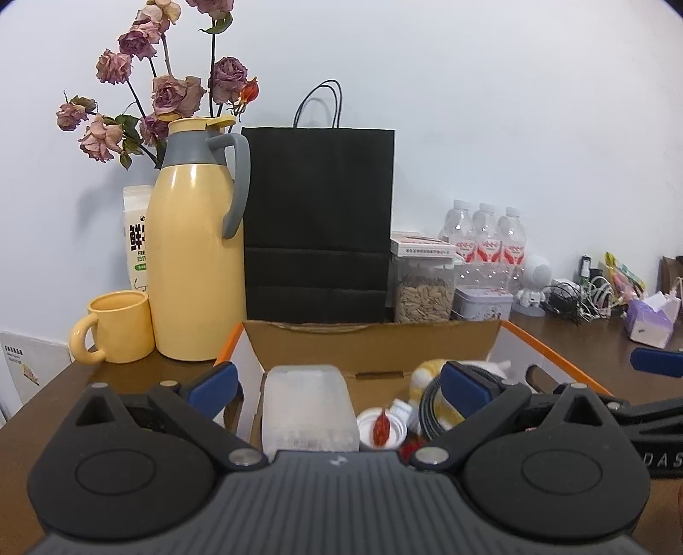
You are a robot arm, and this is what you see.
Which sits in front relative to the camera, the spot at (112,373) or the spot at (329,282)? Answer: spot at (112,373)
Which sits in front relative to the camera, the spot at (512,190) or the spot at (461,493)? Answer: spot at (461,493)
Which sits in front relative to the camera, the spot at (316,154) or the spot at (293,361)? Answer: spot at (293,361)
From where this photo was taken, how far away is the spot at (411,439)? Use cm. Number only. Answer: 23.6
